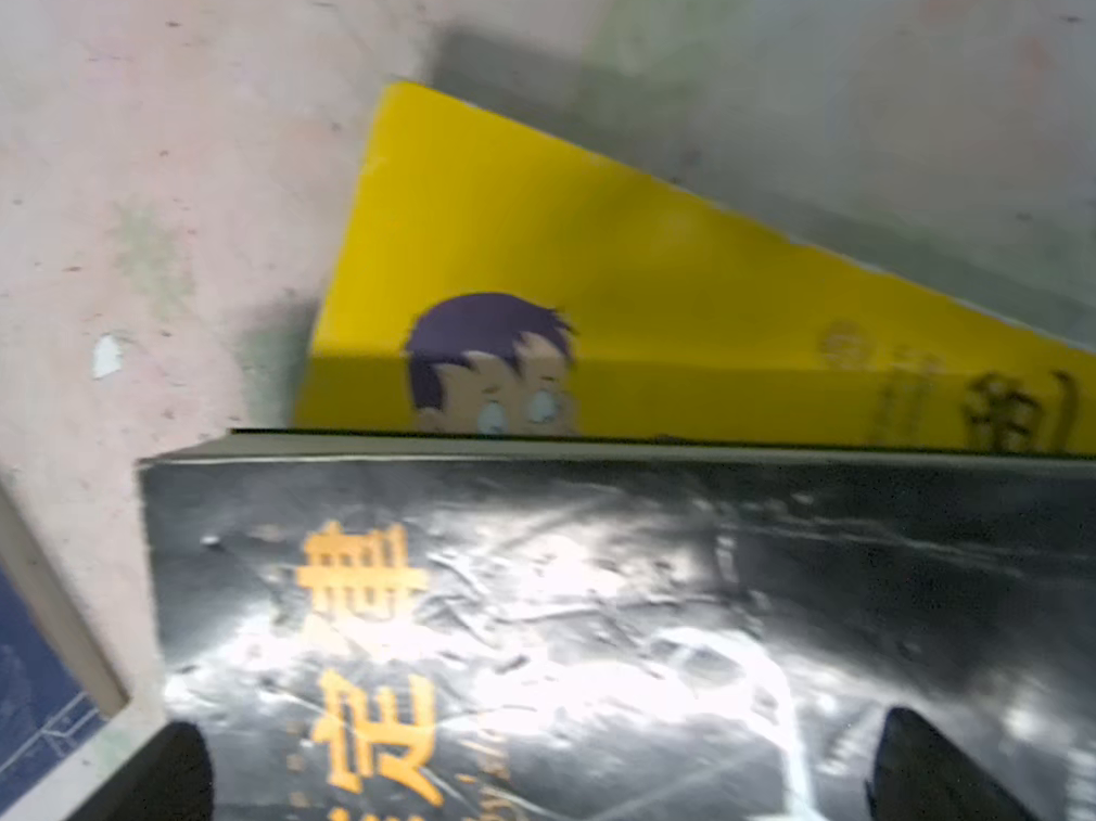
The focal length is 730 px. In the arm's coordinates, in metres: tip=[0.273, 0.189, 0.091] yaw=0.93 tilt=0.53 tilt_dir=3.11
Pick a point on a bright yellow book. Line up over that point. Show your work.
Bright yellow book: pixel (654, 284)
Spot straight below the gripper: (597, 607)
Error right in the picture ≈ 0.009 m
Error up in the picture ≈ 0.057 m
Picture right, in the arm's axes = (cos(yaw), sin(yaw)) = (cos(0.93), sin(0.93)) = (0.598, 0.802)
Picture up, in the arm's axes = (-sin(yaw), cos(yaw)) = (-0.802, 0.598)
Move = error right · picture right + error up · picture up = 0.009 · (0.598, 0.802) + 0.057 · (-0.802, 0.598) = (-0.040, 0.041) m
Goal = tip + move = (0.273, 0.189) + (-0.040, 0.041) = (0.233, 0.230) m
Distance to move = √((-0.040)² + 0.041²) = 0.057 m
Lined up already (within 0.02 m)? 0.057 ≥ 0.02, so no
